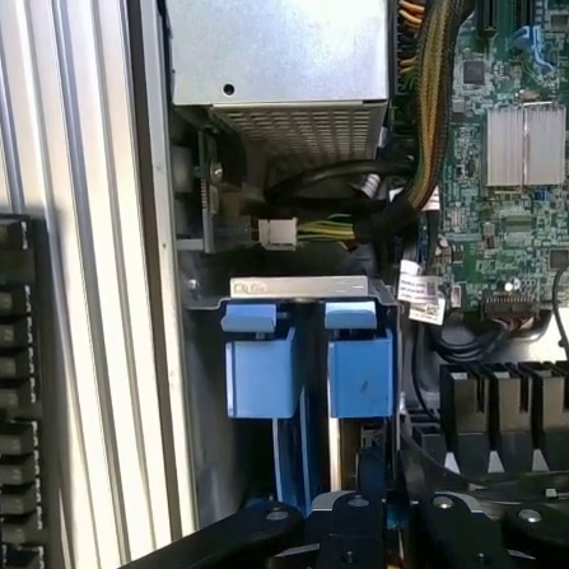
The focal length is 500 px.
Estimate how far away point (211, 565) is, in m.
0.09
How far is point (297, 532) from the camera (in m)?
0.10
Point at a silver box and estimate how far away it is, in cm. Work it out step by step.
Location: (292, 70)
Endpoints: (172, 84), (388, 84)
Span in pixels = 388 - 172 = 216 px
Physical span ≈ 6.3 cm
Depth = focal length · physical span / span in pixels = 500 · 6.3 / 216 = 14.6 cm
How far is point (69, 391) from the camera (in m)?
0.33
